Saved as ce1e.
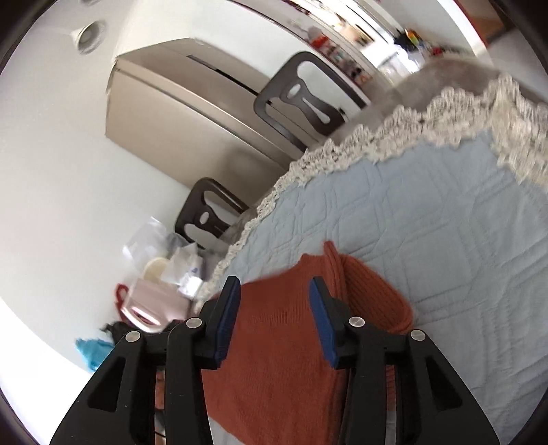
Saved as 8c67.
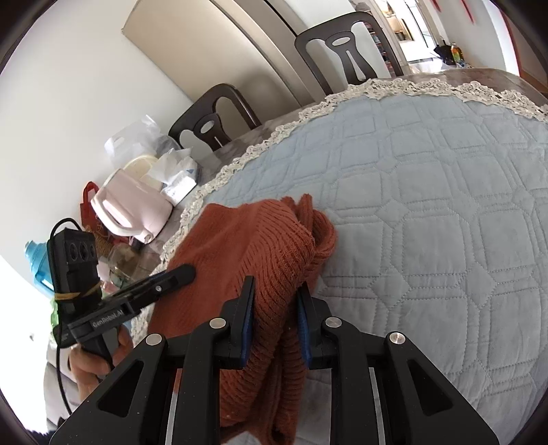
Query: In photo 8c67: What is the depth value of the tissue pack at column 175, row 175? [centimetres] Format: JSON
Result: {"result_cm": 51}
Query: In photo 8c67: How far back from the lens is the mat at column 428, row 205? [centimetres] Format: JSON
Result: {"result_cm": 13}
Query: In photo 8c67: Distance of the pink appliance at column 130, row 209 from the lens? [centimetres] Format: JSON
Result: {"result_cm": 45}
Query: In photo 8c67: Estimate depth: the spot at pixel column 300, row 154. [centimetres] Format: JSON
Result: {"result_cm": 28}
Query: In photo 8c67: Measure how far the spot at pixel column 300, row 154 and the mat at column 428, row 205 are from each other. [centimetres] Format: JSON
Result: {"result_cm": 19}
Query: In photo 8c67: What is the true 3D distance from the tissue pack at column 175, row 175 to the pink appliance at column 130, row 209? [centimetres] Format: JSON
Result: {"result_cm": 15}
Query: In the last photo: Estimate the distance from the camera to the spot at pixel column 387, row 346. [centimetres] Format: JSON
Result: {"result_cm": 6}
